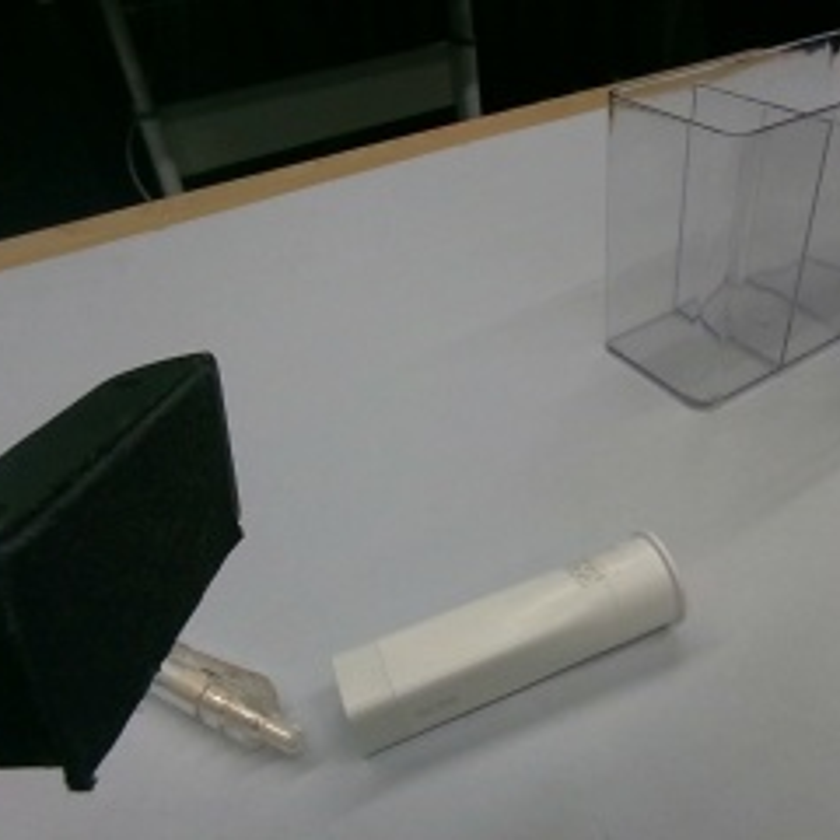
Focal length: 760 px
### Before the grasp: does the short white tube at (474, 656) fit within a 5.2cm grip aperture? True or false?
True

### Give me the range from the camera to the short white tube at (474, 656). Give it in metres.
0.184m

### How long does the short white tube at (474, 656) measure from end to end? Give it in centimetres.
8.8cm

